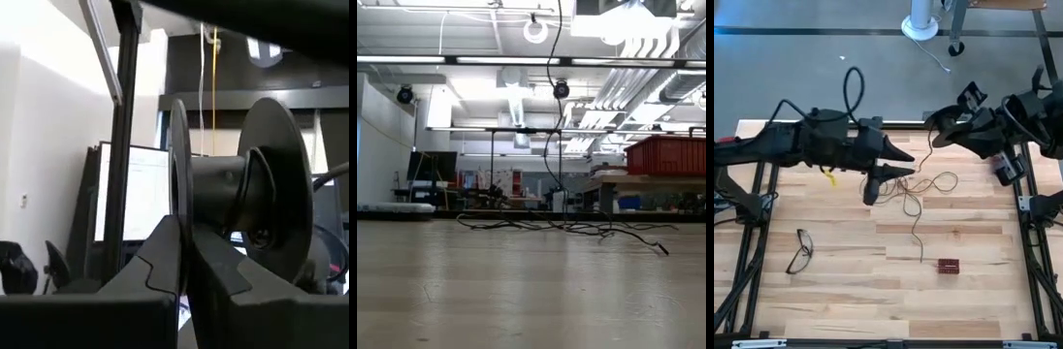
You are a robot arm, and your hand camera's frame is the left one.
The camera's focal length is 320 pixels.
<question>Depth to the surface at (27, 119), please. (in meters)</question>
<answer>2.7 meters</answer>
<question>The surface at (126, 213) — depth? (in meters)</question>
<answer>2.9 meters</answer>
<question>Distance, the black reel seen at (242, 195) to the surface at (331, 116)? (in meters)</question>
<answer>3.3 meters</answer>
